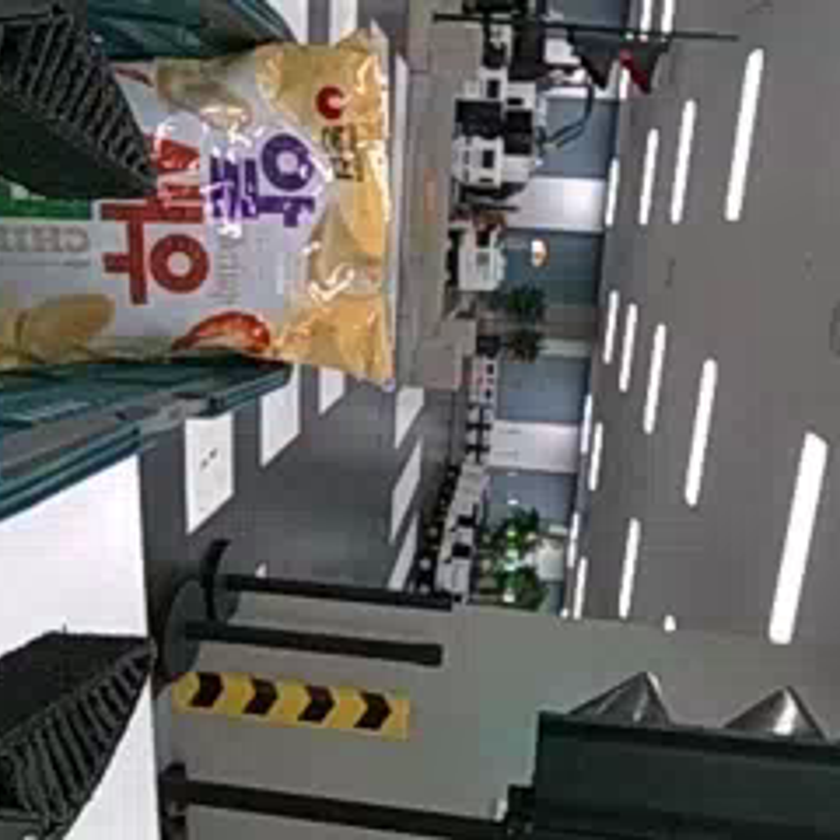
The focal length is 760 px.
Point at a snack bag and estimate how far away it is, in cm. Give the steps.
Location: (232, 264)
Endpoints: (166, 61), (178, 355)
Span in pixels = √((178 − 166)² + (355 − 61)²) = 294 px
Physical span ≈ 14.6 cm
Depth = focal length × physical span / span in pixels = 760 × 14.6 / 294 = 37.7 cm
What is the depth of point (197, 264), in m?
0.374
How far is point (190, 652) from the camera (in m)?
2.559
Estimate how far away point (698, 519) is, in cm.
630.2
